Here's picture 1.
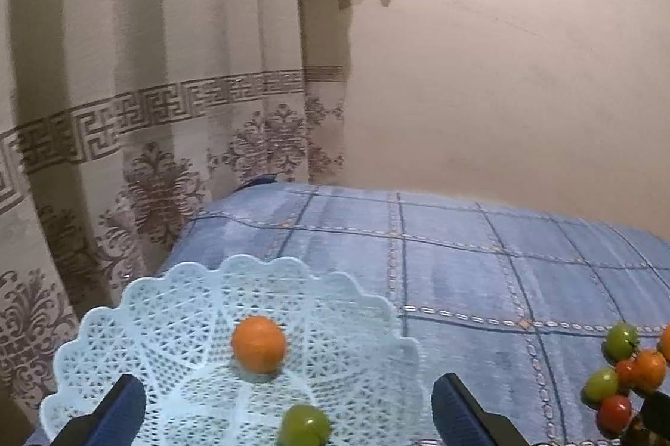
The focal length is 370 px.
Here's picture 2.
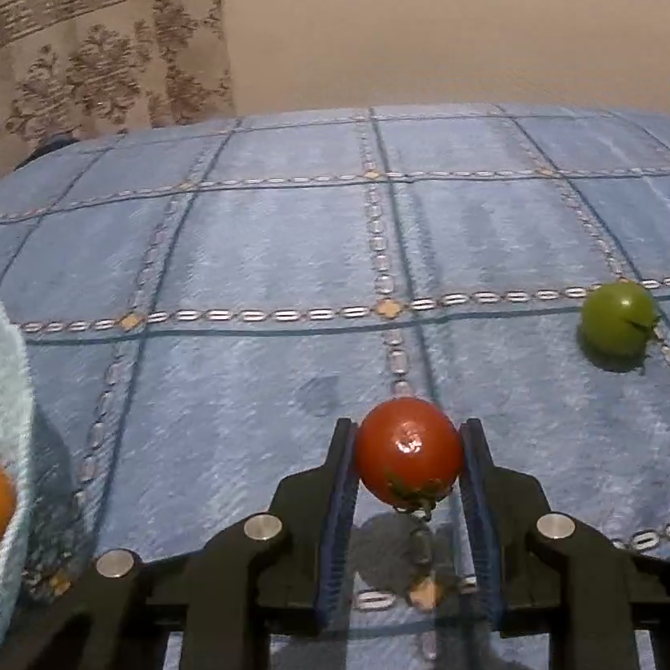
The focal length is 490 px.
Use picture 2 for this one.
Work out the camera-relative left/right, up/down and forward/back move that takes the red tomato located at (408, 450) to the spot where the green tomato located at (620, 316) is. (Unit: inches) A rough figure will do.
right: 3 inches; up: 1 inch; forward: 3 inches
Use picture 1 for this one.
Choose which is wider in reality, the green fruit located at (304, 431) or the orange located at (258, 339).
the orange
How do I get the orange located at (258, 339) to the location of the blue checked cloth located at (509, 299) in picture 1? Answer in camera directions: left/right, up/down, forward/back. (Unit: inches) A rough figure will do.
right: 9 inches; up: 1 inch; forward: 3 inches
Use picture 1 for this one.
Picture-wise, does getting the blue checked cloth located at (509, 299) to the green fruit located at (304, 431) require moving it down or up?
down
